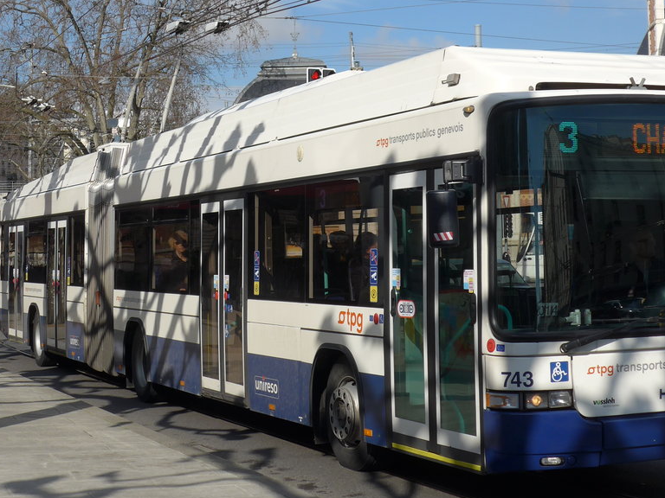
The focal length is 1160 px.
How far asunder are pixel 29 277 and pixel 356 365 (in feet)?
42.0

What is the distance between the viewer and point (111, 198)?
1641 centimetres

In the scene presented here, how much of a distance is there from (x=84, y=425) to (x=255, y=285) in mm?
2553

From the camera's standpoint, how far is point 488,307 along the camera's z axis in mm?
7721

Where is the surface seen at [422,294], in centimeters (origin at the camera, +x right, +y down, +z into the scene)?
(67, 34, 865)

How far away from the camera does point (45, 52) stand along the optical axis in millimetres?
37679

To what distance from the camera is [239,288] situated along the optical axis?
11912mm

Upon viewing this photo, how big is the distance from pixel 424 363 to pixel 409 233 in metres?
1.02

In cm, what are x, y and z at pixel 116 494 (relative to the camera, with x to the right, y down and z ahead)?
(-162, 184, 877)

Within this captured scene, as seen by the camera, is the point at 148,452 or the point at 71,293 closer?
the point at 148,452

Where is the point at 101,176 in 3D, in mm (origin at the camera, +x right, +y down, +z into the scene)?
(-3439, -1077, 17191)

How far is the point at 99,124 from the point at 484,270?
30798 millimetres

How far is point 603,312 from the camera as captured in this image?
779cm

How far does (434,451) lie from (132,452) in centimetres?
340

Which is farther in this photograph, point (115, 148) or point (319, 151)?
point (115, 148)

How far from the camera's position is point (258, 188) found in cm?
1156

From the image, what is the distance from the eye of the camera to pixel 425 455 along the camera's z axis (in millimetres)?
8607

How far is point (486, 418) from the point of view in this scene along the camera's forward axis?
7.77 m

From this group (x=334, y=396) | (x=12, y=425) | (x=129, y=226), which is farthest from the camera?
(x=129, y=226)

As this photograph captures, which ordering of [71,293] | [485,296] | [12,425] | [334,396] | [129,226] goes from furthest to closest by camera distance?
[71,293] > [129,226] > [12,425] > [334,396] > [485,296]

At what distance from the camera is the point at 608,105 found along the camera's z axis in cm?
809

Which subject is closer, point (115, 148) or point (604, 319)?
point (604, 319)

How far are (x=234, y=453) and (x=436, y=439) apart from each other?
137 inches
